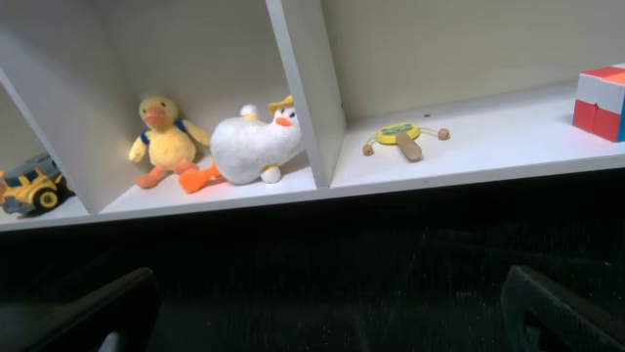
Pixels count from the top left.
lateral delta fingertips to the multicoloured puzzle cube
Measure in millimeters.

249 millimetres right

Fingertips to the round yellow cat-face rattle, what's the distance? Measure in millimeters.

309 millimetres

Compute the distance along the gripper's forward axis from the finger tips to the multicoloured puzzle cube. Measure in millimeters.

211 millimetres

